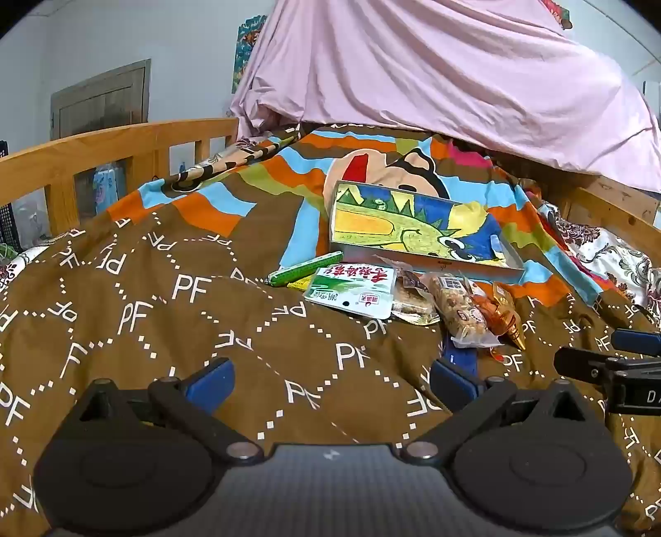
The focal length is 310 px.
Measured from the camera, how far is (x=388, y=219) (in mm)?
586

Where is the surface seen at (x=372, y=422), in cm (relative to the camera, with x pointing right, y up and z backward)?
(2.7, -9.3, -19.5)

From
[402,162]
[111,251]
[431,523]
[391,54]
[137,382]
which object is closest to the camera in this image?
[431,523]

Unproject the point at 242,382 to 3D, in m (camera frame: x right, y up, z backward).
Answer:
(-0.059, -0.062, -0.187)

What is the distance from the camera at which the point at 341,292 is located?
332 millimetres

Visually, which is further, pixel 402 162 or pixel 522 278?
pixel 402 162

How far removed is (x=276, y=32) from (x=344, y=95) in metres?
0.346

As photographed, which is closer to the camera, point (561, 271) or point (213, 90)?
point (561, 271)

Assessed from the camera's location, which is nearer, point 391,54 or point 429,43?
point 429,43

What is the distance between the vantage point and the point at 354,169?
0.660 meters

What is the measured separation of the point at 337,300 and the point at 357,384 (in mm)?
119

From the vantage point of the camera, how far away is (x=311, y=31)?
79.6cm

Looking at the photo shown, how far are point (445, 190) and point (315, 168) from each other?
312mm

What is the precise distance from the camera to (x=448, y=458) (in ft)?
0.184

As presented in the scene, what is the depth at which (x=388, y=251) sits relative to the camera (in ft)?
1.448

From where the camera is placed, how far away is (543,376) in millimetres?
266

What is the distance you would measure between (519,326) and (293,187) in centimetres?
46.8

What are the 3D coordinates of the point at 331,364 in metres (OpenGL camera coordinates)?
(-0.001, -0.062, -0.237)

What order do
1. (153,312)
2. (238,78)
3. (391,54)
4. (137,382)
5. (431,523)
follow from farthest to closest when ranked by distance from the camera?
(238,78), (391,54), (153,312), (137,382), (431,523)

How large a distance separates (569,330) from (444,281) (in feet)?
0.691

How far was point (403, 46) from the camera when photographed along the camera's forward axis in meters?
0.736

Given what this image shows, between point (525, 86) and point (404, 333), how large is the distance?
867 millimetres

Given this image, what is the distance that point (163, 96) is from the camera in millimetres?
1048
